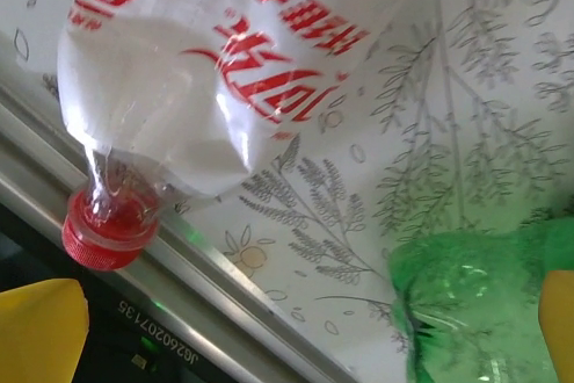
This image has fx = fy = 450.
From the end effector fingertips to the red cap @ (x=107, y=244) it is 89 millimetres.
Aligning the TCP with the green bottle @ (x=467, y=287) requires a shift to the right.
The approach-axis offset between the TCP and the green bottle @ (x=467, y=287) is 42 millimetres.
